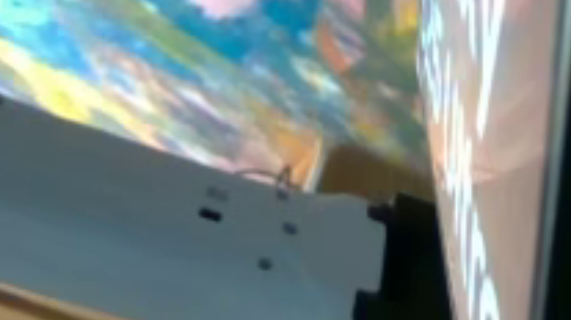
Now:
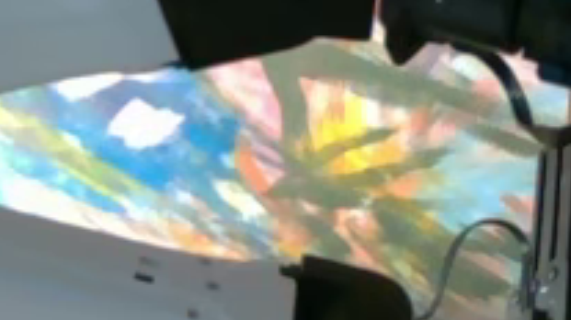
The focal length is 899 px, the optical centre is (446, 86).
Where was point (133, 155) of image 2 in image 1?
[212, 26]
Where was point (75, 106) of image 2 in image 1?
out of view
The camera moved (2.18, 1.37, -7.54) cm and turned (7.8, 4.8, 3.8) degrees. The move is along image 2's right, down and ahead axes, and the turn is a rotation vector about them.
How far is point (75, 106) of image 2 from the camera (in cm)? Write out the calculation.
Match in image 1: out of view, so can't triangulate
Depth by eye ≈ 138.6 cm
